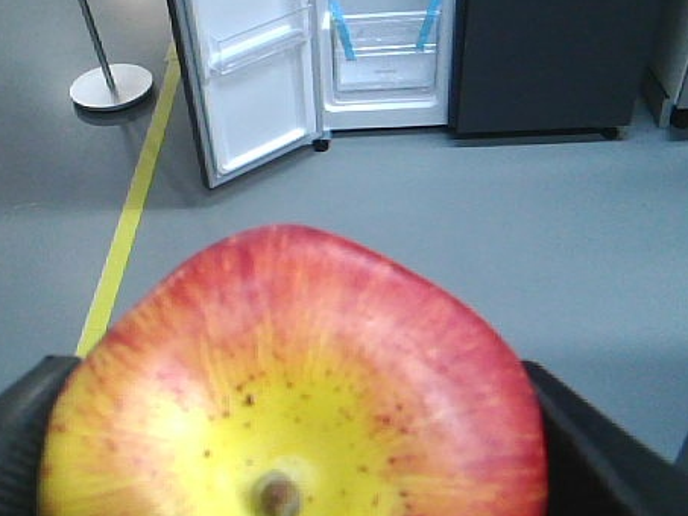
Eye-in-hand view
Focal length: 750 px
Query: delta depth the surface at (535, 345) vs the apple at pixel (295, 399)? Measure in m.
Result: 1.52 m
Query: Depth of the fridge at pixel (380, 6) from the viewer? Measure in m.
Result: 2.19 m
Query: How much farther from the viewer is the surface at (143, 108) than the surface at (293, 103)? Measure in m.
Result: 0.38 m
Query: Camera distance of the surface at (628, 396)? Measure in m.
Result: 1.52 m
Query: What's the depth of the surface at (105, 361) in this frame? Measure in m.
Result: 0.10 m
